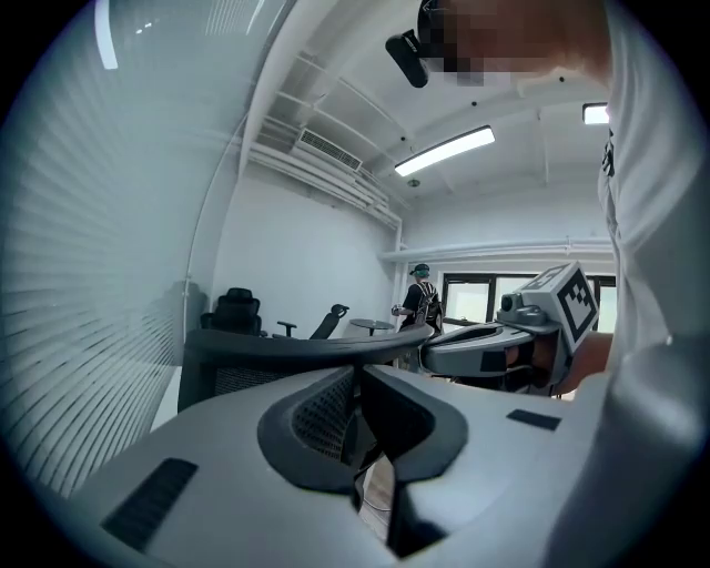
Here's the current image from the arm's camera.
The camera depth at the point at x=359, y=331 is 271 cm.
The point at x=359, y=331 and the point at x=231, y=326 are 191 cm apart.
The distance between the lens and the point at x=231, y=326 is 127 cm.
